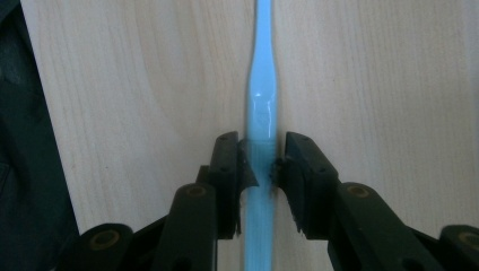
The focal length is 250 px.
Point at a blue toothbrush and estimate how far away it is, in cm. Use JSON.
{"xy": [260, 113], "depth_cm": 11.0}
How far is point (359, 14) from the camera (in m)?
0.105
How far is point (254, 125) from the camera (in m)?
0.108
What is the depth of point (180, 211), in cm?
6.0
